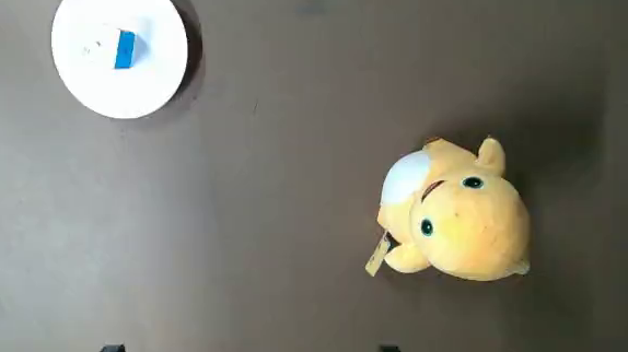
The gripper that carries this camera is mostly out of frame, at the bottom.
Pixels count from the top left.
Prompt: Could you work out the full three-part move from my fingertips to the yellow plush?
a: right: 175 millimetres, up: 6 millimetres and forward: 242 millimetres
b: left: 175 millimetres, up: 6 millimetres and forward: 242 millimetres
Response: a

